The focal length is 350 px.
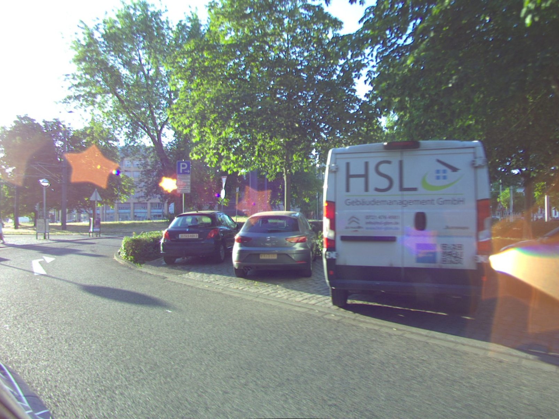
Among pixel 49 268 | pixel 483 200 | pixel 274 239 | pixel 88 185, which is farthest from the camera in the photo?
pixel 88 185

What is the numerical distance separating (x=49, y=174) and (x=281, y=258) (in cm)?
4422

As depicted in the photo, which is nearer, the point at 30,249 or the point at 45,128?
the point at 30,249

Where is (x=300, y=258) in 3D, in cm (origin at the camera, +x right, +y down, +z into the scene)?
(44, 97, 712)

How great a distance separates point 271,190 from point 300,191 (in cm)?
340

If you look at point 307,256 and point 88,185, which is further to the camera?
point 88,185

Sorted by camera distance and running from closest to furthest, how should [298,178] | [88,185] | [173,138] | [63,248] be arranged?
[63,248] → [173,138] → [298,178] → [88,185]

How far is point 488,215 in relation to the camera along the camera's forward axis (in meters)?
4.02

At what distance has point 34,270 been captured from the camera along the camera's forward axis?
9.92 m

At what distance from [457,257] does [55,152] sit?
47222 mm

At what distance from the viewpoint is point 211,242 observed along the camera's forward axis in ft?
31.3

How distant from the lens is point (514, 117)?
939 centimetres

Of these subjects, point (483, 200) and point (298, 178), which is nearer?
point (483, 200)

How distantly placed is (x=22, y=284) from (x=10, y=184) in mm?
50786

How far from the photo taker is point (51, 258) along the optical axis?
40.6ft

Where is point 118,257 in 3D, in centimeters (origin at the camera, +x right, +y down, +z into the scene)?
(-543, 157, 1202)

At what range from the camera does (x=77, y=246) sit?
686 inches

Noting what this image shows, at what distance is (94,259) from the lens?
39.0 ft

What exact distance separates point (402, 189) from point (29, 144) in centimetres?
5146

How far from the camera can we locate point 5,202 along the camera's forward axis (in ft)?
185

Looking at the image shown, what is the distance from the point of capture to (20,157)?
1712 inches

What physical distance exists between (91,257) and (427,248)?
39.6ft

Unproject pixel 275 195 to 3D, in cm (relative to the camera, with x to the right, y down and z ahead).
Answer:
(-40, -160, 4089)
